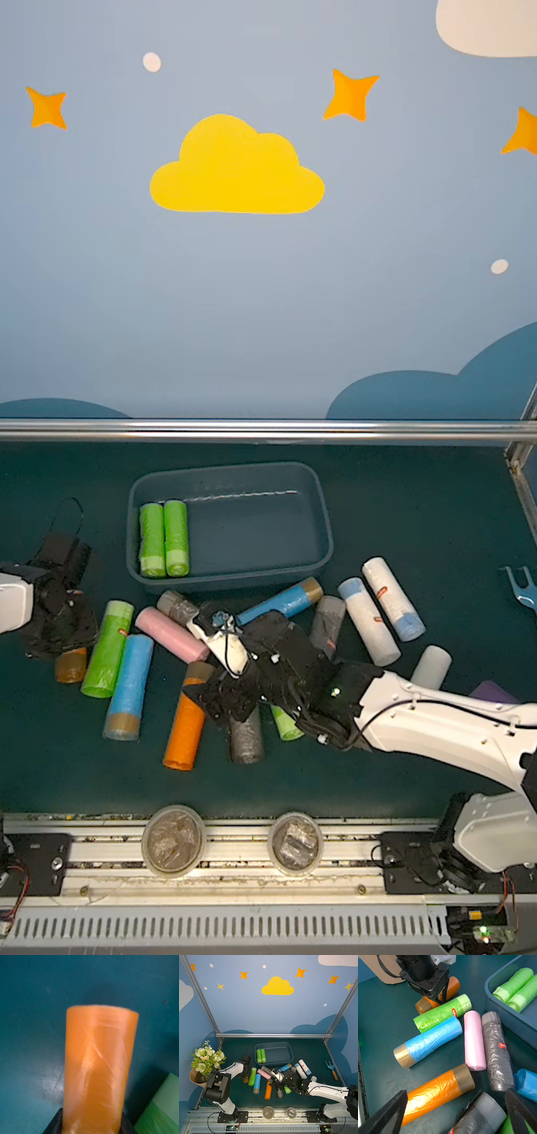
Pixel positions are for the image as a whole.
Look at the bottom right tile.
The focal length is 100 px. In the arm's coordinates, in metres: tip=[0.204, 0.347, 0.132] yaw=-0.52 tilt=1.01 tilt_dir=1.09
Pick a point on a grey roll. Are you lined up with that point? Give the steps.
Grey roll: pixel (479, 1114)
Going straight down, the gripper lands at: (458, 1102)
Error right in the picture ≈ 0.032 m
Error up in the picture ≈ -0.015 m
Picture right, in the arm's axes = (cos(yaw), sin(yaw)) = (cos(-0.52), sin(-0.52)) = (0.868, -0.497)
Picture up, in the arm's axes = (-sin(yaw), cos(yaw)) = (0.497, 0.868)
Move = error right × picture right + error up × picture up = 0.032 × (0.868, -0.497) + (-0.015) × (0.497, 0.868) = (0.020, -0.029) m
New position = tip + move = (0.204, 0.347) + (0.020, -0.029) = (0.224, 0.318) m
Distance to move = √(0.020² + (-0.029)²) = 0.035 m
Lined up (within 0.02 m)? 0.035 ≥ 0.02, so no
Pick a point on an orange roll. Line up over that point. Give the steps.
Orange roll: pixel (453, 986)
Going straight down, the gripper lands at: (458, 1102)
Error right in the picture ≈ -0.007 m
Error up in the picture ≈ 0.276 m
Picture right, in the arm's axes = (cos(yaw), sin(yaw)) = (cos(-0.52), sin(-0.52)) = (0.868, -0.497)
Picture up, in the arm's axes = (-sin(yaw), cos(yaw)) = (0.497, 0.868)
Move = error right × picture right + error up × picture up = -0.007 × (0.868, -0.497) + 0.276 × (0.497, 0.868) = (0.131, 0.243) m
New position = tip + move = (0.204, 0.347) + (0.131, 0.243) = (0.335, 0.590) m
Distance to move = √(0.131² + 0.243²) = 0.276 m
Lined up before the move (within 0.02 m)? 0.276 ≥ 0.02, so no
